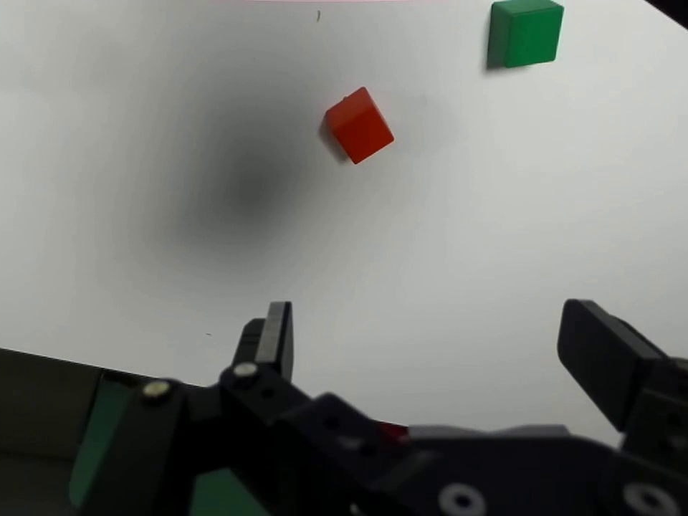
Camera-wise, the orange-red cube seen at 360,127 or the white tabletop seen at 484,215, which is closer? -> Should be the orange-red cube.
How far off is the green cube seen at 527,33 from whoever took this picture? Use centimeters. -> It's 46.9cm away.
For this photo, is the spot at pixel 106,73 or the spot at pixel 464,375 closer to the camera? -> Should be the spot at pixel 106,73.
Which one is less deep in the scene, the spot at pixel 605,163 or the spot at pixel 328,315? -> The spot at pixel 605,163, I think.
depth of the spot at pixel 438,250
Use centimeters. -> Somewhere near 68.4cm.
